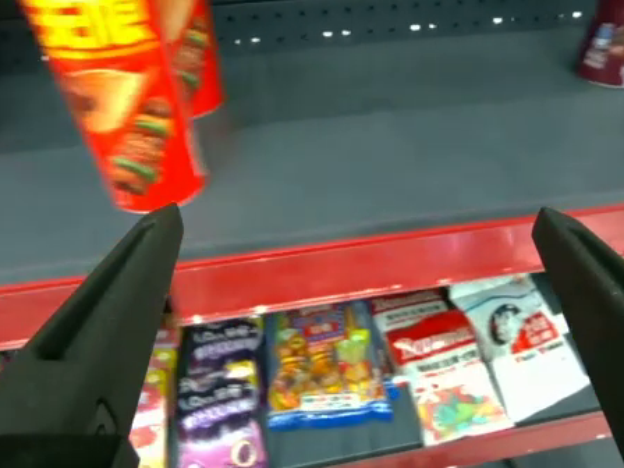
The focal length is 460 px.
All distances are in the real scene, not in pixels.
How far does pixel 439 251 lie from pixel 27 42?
0.47 metres

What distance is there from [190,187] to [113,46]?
10.3 centimetres

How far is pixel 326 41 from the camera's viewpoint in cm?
50.6

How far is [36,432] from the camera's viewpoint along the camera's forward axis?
0.07m

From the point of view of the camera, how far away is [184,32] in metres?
0.36

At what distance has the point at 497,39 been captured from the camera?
1.678ft

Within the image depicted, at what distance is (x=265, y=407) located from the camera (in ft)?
2.05

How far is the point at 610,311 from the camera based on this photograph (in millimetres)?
91

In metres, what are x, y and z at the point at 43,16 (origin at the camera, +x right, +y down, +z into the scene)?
(-0.132, -0.107, 0.229)

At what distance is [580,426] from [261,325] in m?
0.48

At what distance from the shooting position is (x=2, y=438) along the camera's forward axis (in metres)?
0.06

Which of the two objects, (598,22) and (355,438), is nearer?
(598,22)

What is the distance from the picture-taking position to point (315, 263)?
284 mm

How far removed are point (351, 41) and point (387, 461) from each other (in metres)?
0.52

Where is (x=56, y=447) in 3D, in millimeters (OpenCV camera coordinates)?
(-35, 29, 62)

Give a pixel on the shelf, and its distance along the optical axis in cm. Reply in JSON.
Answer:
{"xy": [411, 137], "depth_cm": 37.2}

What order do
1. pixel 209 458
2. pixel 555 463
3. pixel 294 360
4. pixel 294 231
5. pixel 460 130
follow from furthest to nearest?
pixel 555 463 → pixel 294 360 → pixel 209 458 → pixel 460 130 → pixel 294 231

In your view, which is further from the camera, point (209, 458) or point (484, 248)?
point (209, 458)
